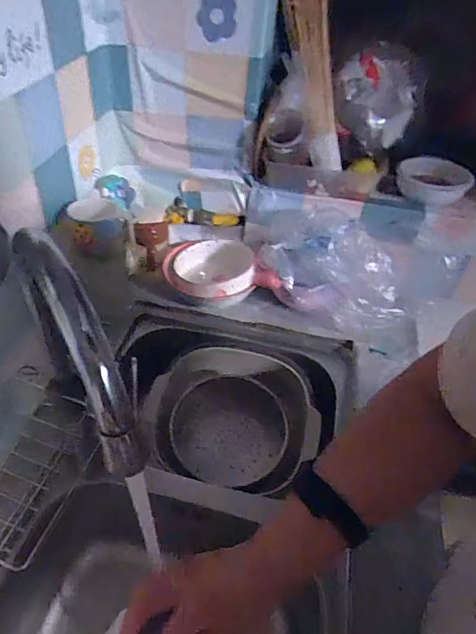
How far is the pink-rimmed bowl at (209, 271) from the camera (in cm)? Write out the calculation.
Edge pixels: (161, 271), (256, 271)
Real size ≈ 17.9 cm
Size in the image = 256 - 161 = 95 px
Focal length ≈ 460 px
Distance from the camera = focal length * real size / size in the image = 460 * 17.9 / 95 = 86.7 cm
